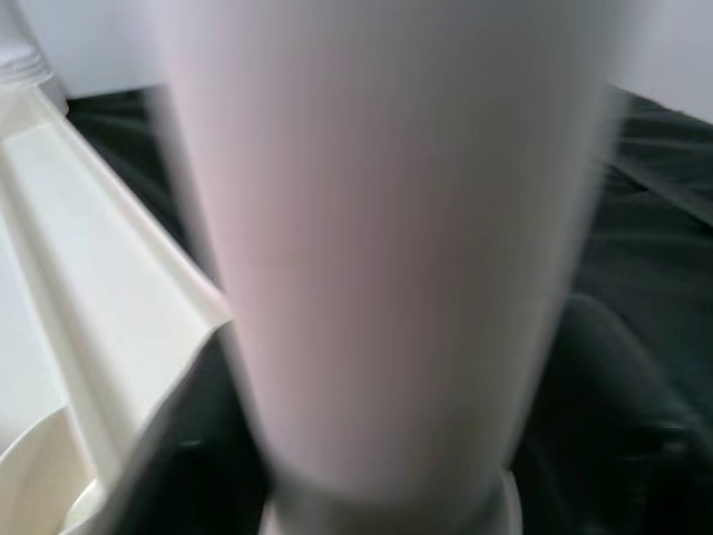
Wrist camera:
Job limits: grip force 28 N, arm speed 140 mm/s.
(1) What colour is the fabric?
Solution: The fabric is black.
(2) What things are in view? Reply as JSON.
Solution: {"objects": ["large pale tapered object", "white tray-like object", "black fabric", "dark blurry gripper parts", "pale wall"]}
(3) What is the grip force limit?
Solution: 28 N
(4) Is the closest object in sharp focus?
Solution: No, the object closest to the camera is blurry.
(5) Camera distance of the point at (380, 222)? Roughly is fine. Answer in a sentence.
Solution: In this image, the depth of the point at (380, 222) is roughly 53 mm.
